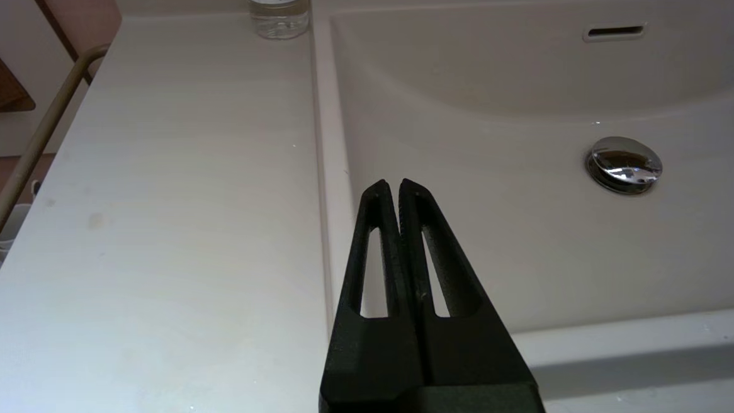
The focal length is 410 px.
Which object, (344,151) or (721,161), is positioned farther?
(721,161)

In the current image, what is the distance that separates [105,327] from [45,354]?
0.124 ft

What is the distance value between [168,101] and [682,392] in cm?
48.4

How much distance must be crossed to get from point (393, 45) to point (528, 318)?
0.918 ft

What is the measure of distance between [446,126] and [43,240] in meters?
0.377

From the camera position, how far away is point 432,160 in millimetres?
400

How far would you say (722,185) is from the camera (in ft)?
1.244

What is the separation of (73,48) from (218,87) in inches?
10.85

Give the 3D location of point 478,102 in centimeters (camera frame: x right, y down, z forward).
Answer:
(12.0, -11.2, 44.4)

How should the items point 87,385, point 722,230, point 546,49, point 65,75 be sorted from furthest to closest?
point 65,75
point 546,49
point 722,230
point 87,385

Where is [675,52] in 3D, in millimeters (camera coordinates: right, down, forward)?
(316, -158, 425)

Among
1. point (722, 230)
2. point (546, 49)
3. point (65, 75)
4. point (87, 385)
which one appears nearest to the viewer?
point (87, 385)

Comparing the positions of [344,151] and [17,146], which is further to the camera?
[17,146]

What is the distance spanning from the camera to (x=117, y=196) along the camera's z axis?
1.124ft

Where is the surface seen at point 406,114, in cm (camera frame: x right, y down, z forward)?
(4.0, -9.4, 42.5)

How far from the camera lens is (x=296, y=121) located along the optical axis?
0.398 m

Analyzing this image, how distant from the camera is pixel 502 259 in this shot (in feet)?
1.093

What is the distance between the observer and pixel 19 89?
568 millimetres

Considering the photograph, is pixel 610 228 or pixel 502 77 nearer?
pixel 610 228

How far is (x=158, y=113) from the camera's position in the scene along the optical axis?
0.410m

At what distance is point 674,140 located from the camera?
0.422 metres

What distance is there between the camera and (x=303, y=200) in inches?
13.26

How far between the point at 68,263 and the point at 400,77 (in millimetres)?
339
